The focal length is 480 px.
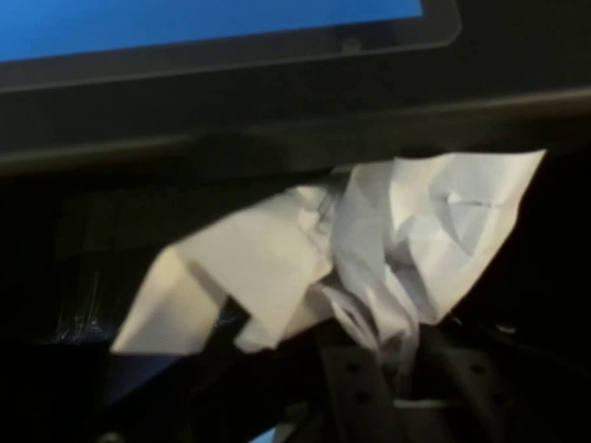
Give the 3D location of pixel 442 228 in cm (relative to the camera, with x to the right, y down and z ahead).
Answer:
(3.3, 0.2, 11.2)

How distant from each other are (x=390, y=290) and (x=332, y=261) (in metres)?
0.015

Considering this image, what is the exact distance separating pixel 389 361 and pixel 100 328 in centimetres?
42.9

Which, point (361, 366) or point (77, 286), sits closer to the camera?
point (361, 366)

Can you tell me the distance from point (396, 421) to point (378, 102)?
0.058m

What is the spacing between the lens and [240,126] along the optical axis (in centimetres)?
9.3

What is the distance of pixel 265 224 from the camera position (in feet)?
0.384

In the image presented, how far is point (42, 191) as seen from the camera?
0.104 m

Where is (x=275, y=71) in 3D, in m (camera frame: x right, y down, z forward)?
(-0.004, -0.030, 0.096)

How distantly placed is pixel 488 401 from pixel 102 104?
94mm

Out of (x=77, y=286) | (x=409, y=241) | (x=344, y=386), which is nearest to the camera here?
(x=344, y=386)

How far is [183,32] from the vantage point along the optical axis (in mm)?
99

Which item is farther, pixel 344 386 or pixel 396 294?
pixel 396 294

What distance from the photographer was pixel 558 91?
0.093 m

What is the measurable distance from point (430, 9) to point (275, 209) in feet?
0.178

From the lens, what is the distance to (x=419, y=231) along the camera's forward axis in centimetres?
11.2

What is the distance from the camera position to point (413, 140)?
99 millimetres

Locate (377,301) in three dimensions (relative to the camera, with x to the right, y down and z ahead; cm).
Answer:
(1.9, 1.8, 11.3)

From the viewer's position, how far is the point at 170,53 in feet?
0.321

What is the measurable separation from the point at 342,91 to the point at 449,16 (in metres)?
0.026

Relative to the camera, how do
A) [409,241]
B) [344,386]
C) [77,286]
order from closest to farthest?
[344,386] < [409,241] < [77,286]

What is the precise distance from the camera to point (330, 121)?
93 millimetres
